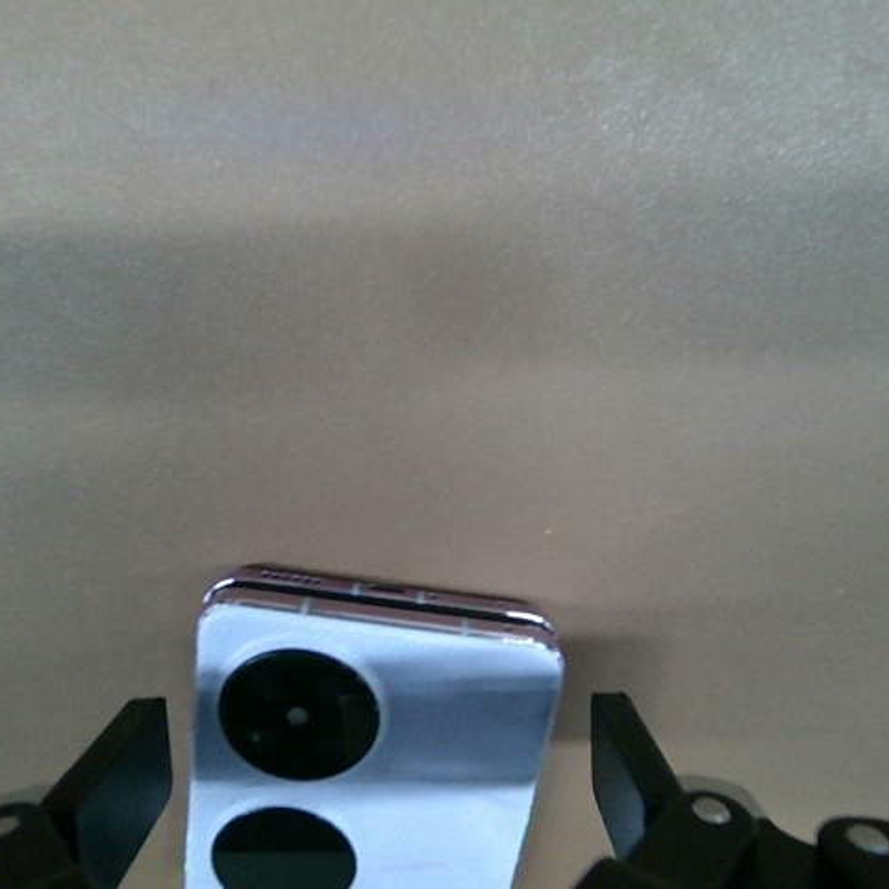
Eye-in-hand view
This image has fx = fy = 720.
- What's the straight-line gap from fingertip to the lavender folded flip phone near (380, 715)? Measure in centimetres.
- approx. 2.2 cm
